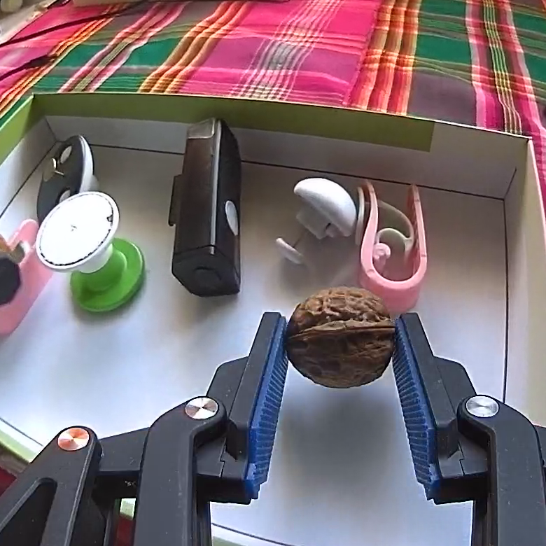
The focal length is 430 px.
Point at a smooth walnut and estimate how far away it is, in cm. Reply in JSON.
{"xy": [340, 334], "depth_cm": 10.7}
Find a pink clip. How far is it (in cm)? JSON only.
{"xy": [399, 290], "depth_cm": 12.9}
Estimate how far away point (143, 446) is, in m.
0.07
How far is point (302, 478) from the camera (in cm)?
10.9
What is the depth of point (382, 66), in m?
0.24
